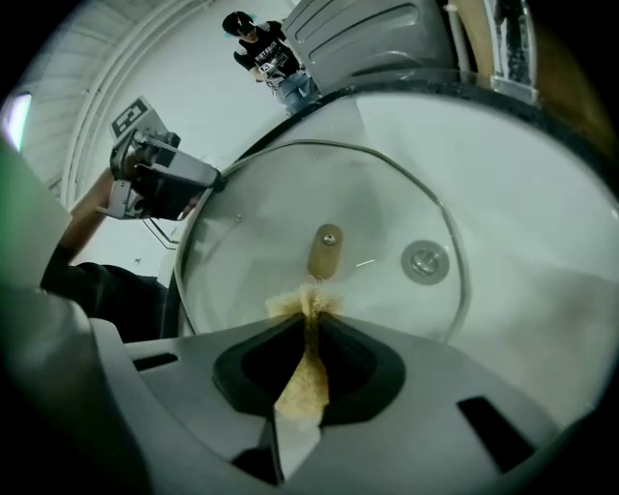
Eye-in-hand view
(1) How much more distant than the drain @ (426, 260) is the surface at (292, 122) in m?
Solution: Along the optical axis, the surface at (292, 122) is offset behind the drain @ (426, 260) by 0.032 metres.
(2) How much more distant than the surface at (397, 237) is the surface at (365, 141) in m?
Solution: Along the optical axis, the surface at (365, 141) is offset behind the surface at (397, 237) by 0.035 metres.
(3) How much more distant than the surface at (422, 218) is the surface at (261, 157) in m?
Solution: Along the optical axis, the surface at (261, 157) is offset behind the surface at (422, 218) by 0.034 metres.
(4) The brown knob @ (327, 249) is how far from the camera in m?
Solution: Measured from the camera, the brown knob @ (327, 249) is 0.195 metres away.
